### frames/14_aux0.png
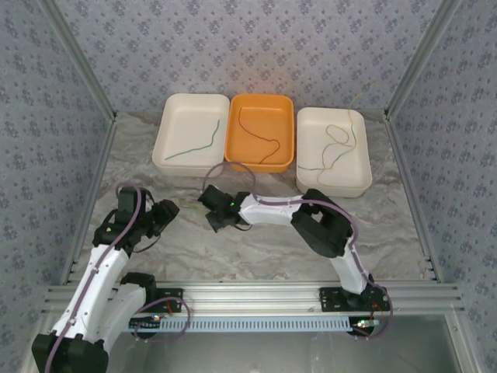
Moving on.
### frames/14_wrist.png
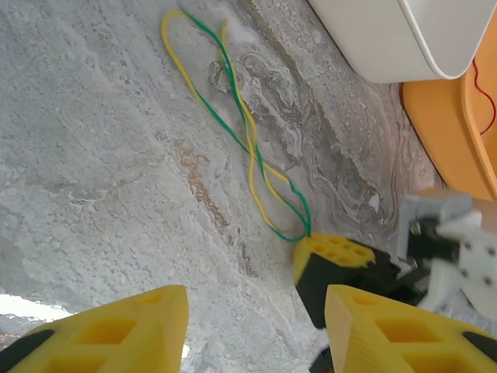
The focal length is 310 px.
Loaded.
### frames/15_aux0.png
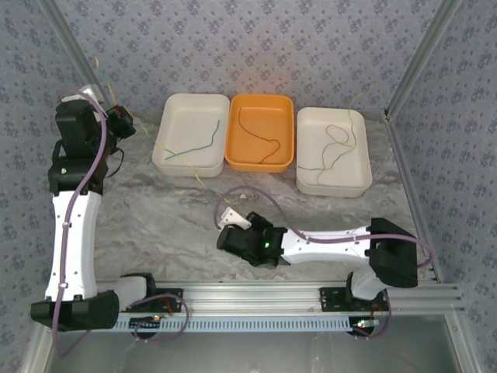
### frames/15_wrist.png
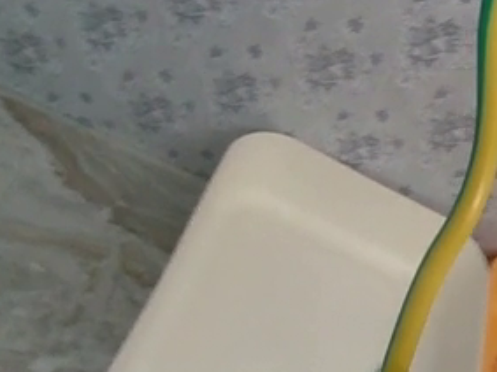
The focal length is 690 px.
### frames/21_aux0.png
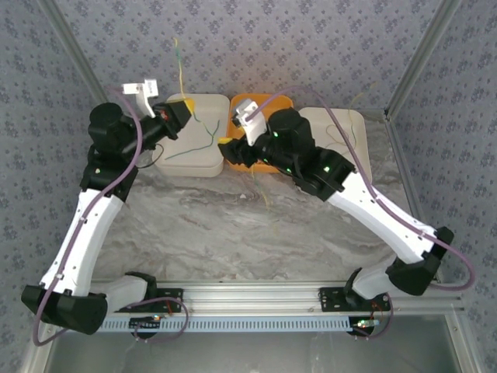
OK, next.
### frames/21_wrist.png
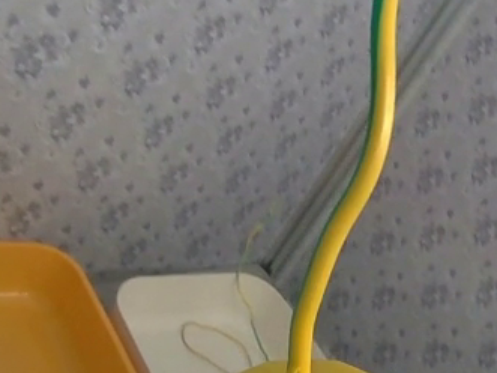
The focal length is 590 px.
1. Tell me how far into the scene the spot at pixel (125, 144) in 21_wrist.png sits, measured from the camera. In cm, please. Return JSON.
{"value_cm": 67.6}
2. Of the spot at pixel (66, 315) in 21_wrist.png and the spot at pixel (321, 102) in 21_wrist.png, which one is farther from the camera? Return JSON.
{"value": "spot at pixel (321, 102) in 21_wrist.png"}
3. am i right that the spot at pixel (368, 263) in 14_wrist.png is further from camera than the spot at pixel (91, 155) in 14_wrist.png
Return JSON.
{"value": true}
